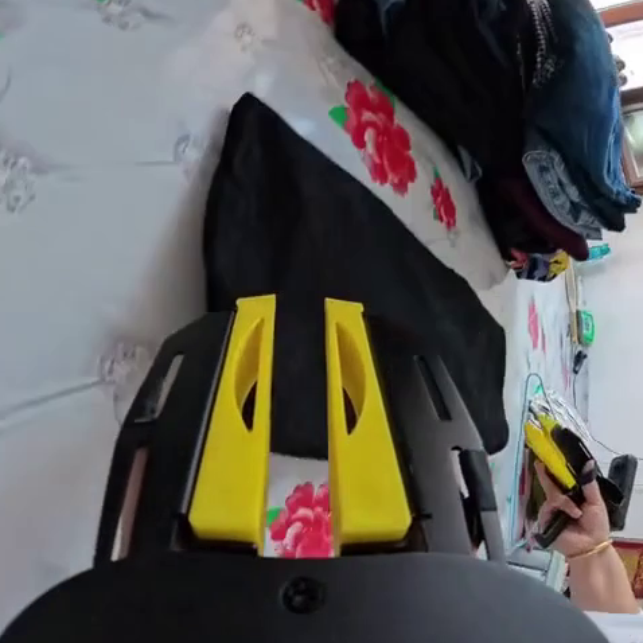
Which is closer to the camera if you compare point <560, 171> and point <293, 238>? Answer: Point <293, 238> is in front.
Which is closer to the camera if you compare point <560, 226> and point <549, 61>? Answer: Point <549, 61> is in front.
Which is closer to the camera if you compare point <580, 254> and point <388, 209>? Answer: Point <388, 209> is in front.
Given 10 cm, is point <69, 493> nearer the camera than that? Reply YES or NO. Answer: NO
